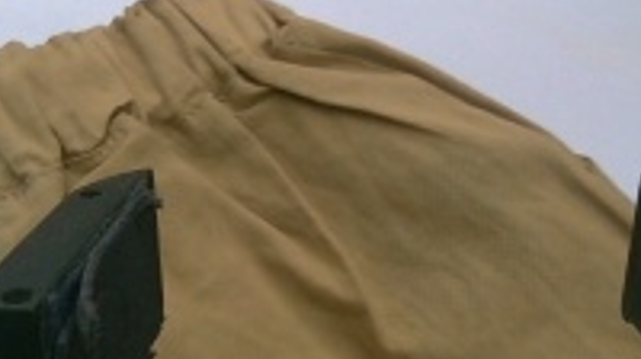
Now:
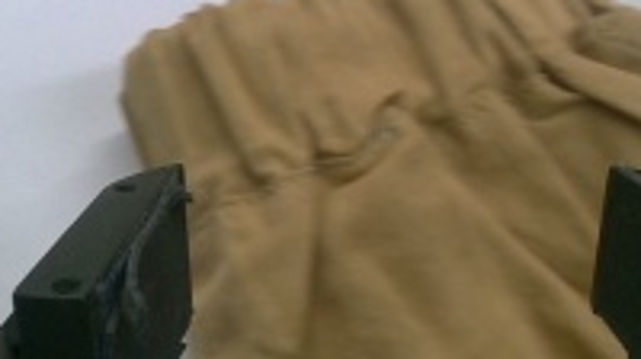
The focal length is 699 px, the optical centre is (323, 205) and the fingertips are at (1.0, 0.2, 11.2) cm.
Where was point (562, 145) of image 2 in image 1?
[264, 127]
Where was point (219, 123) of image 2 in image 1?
out of view
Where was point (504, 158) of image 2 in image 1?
[222, 142]
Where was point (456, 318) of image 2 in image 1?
[187, 263]
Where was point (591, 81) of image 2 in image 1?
[273, 75]
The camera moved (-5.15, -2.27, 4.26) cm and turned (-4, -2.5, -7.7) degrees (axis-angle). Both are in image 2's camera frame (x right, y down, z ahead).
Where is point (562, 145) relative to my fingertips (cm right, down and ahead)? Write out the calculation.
Match in image 1: (264, 127)
Lens distortion: small
With the camera's turn undone = (264, 127) rotated by (4, 2.5, 7.7) degrees = (308, 72)
Parallax in x = 308 - 562 = -254 px
Pixels from centre = 308 - 323 = -15 px
Depth = (focal length * move right - pixels from centre * move ahead) / parallax = (699 * (-5.15) - (-15) * 4.26) / (-254) = (-3599.85 - (-63.9)) / (-254) = -3535.95 / (-254) = 13.9 cm
Right of the camera = (x - centre x) * depth / focal length = (562 - 323) * 13.9 / 699 = 4.8 cm
Down from the camera = (y - centre y) * depth / focal length = (145 - 205) * 13.9 / 699 = -1.2 cm
Offset = (right, down, depth) - fingertips = (4.8, -1.2, 13.9) - (1.0, 0.2, 11.2) = (3.8, -1.4, 2.7) cm
Between the fingers? no
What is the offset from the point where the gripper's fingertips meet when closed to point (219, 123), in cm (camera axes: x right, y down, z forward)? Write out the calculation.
Match in image 1: out of view, so can't triangulate
Estimated depth ~ 13.1 cm
Right of the camera = (x - centre x) * depth / focal length = (219 - 323) * 13.1 / 699 = -1.9 cm
Down from the camera = (y - centre y) * depth / focal length = (123 - 205) * 13.1 / 699 = -1.5 cm
Offset = (right, down, depth) - fingertips = (-1.9, -1.5, 13.1) - (1.0, 0.2, 11.2) = (-2.9, -1.7, 1.9) cm
Between the fingers? no
